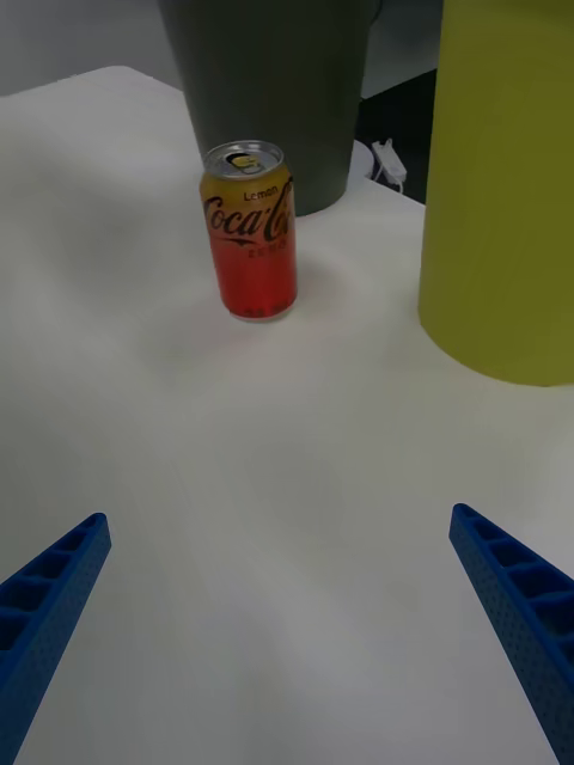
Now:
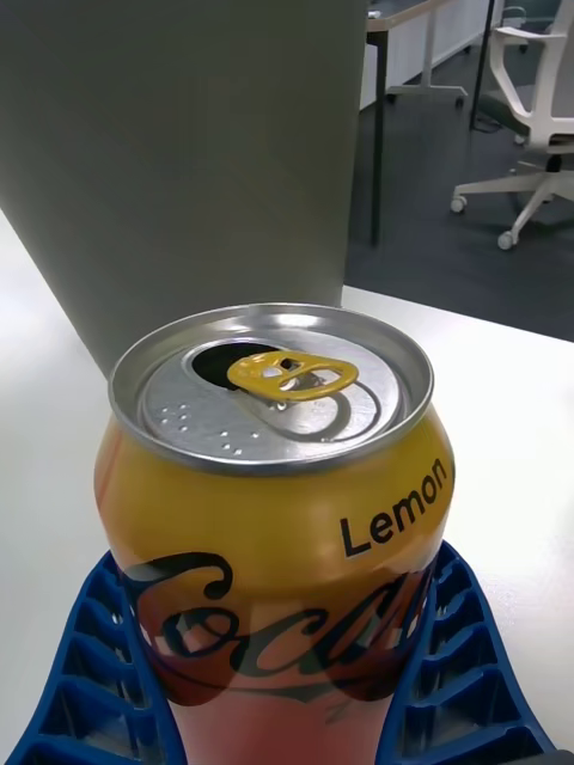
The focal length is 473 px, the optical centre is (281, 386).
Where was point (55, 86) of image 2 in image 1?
[217, 33]
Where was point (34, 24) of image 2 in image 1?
[214, 9]
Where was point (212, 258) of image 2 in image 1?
[272, 123]
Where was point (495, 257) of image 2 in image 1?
out of view
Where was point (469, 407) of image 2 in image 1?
[397, 237]
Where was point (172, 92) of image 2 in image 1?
[263, 41]
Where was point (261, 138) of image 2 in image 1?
[301, 66]
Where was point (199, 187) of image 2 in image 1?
[270, 86]
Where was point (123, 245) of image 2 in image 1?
[233, 109]
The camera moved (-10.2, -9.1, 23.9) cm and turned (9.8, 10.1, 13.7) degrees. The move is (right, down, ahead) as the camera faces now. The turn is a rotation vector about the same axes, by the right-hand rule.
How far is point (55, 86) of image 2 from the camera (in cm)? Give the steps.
In image 1: (217, 33)
Lens distortion: too large to triangulate
Depth: about 15.1 cm
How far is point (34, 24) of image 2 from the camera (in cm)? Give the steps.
In image 1: (214, 9)
Lens distortion: too large to triangulate
Depth: about 13.8 cm
